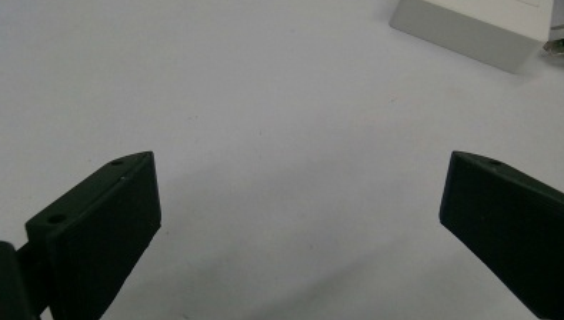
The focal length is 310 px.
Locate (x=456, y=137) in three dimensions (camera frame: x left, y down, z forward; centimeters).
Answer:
(-9.2, -1.2, 16.4)

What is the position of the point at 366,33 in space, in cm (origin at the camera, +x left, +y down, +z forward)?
(-5.6, -8.4, 20.6)

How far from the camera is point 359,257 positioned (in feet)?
0.409

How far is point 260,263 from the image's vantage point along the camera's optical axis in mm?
120

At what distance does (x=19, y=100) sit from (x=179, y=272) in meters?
0.121

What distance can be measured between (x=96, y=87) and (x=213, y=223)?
0.100 meters

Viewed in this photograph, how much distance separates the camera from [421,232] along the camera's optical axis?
5.24 inches

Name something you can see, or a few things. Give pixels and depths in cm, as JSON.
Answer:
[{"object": "strip", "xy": [477, 23], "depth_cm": 18.6}]

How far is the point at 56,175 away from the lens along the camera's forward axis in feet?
0.433

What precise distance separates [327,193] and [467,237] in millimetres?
61

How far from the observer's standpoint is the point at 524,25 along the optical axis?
0.185m

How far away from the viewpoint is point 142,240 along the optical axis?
0.270ft

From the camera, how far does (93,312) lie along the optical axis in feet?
0.208

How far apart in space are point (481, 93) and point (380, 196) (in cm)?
10.3

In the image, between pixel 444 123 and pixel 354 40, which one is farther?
pixel 354 40

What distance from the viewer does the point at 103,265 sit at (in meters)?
0.066
